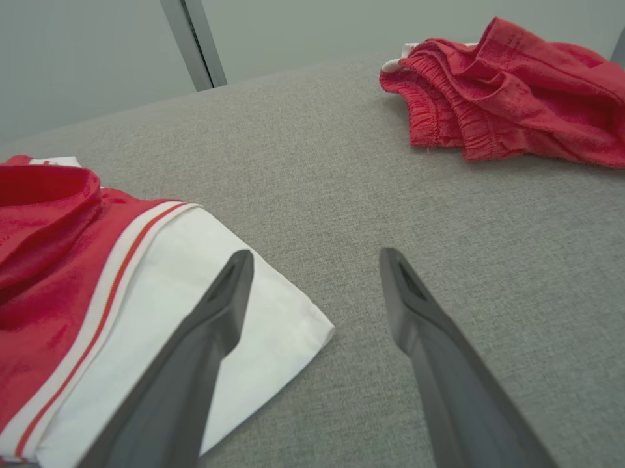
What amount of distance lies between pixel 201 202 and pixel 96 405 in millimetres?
130

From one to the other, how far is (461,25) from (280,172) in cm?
72.2

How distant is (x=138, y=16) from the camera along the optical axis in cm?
60.2

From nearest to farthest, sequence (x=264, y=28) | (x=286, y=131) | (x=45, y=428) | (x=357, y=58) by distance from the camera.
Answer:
(x=45, y=428) < (x=286, y=131) < (x=357, y=58) < (x=264, y=28)

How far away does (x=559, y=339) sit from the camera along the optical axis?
14.2 cm

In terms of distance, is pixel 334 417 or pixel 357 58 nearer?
pixel 334 417

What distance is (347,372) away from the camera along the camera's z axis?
143 millimetres

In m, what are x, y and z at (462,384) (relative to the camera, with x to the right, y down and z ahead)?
(0.030, 0.030, 0.064)

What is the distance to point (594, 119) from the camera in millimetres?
186

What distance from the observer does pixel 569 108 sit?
185mm

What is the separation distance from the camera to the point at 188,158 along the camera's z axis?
26.1 centimetres

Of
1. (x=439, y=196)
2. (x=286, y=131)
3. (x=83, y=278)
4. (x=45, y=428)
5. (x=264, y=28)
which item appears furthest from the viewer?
(x=264, y=28)

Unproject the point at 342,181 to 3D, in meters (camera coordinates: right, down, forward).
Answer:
(0.020, -0.035, 0.217)

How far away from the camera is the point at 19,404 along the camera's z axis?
0.444 ft

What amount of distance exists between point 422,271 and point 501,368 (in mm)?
54

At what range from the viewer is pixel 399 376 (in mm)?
140

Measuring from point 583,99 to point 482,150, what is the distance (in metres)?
0.060

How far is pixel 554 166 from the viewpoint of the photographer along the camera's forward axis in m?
0.204

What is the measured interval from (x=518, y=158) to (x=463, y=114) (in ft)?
0.172

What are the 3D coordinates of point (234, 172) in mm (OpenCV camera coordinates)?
(-59, -46, 239)

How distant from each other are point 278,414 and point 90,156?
0.290 metres

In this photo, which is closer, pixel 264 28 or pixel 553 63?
pixel 553 63

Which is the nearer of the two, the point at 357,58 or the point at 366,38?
the point at 357,58
